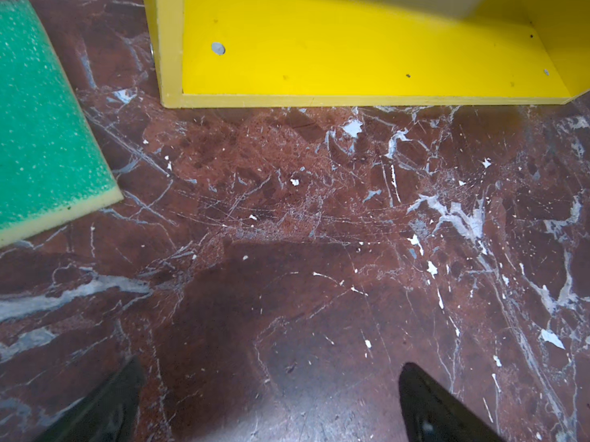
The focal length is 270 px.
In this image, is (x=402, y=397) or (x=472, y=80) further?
(x=472, y=80)

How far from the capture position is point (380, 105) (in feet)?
0.842

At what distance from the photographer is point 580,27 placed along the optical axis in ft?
1.228

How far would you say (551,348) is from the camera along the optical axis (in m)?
0.255

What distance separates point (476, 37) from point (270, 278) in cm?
36.4

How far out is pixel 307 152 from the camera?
0.692 feet

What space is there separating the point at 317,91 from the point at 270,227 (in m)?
0.111

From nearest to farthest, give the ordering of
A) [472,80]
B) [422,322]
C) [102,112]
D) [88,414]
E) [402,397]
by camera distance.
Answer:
[88,414] → [402,397] → [102,112] → [422,322] → [472,80]

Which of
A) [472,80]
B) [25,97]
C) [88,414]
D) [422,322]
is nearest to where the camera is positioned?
[88,414]

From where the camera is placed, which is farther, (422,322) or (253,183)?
(422,322)

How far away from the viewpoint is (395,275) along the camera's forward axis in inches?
8.28

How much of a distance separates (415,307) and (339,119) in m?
0.150

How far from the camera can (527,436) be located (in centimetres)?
21.5

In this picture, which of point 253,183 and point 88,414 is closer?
point 88,414

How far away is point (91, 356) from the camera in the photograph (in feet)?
0.401

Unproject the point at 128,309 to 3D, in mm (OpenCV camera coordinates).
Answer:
(-88, 44, 134)

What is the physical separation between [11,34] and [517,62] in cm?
48.4

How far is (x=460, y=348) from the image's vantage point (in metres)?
0.215

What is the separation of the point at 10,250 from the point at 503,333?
0.337 m

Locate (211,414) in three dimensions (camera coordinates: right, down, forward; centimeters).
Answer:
(-4.4, 9.5, 13.7)

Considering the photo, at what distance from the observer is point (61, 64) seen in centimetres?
15.5

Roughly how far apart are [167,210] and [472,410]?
0.244 meters

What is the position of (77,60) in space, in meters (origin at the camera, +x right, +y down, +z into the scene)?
(-0.137, -0.095, 0.159)
